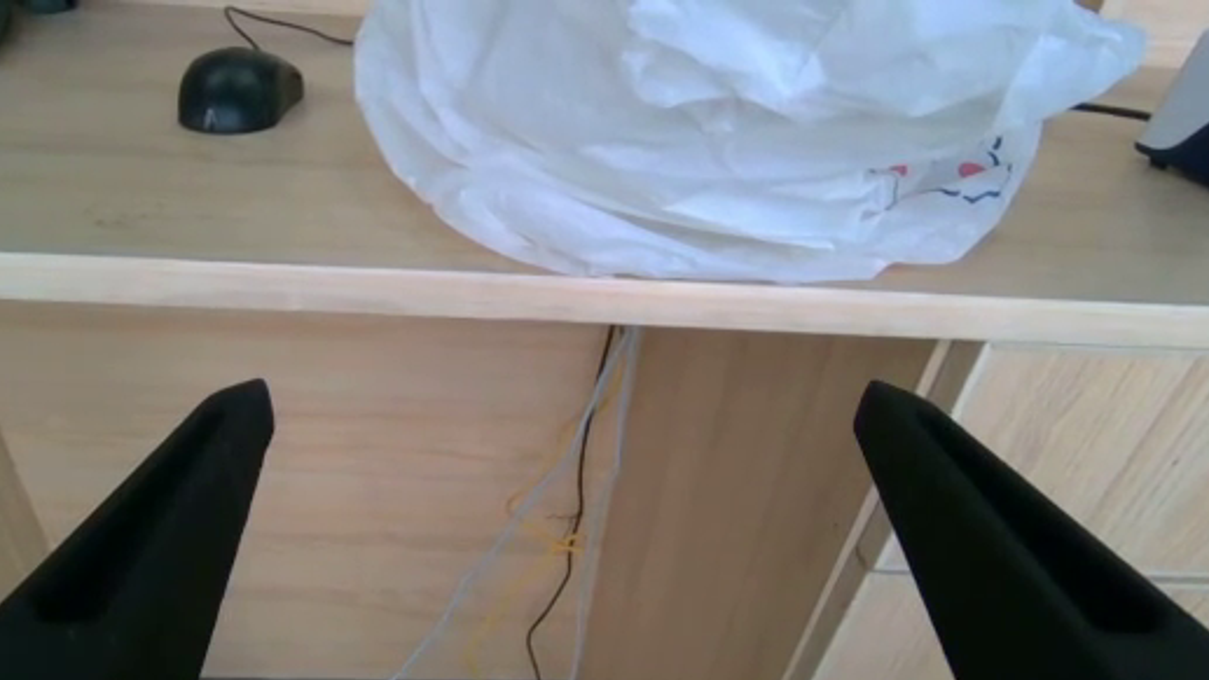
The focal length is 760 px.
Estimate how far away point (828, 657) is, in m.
0.41
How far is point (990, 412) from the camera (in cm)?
30.6
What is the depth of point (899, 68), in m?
0.18
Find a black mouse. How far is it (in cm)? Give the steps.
Location: (242, 82)
Edge pixels: (181, 91), (302, 91)
Apparent size = 302 - 181 = 121 px
Physical size ≈ 6.5 cm
Distance from the camera = focal length × physical size / apparent size = 760 × 6.5 / 121 = 40.8 cm
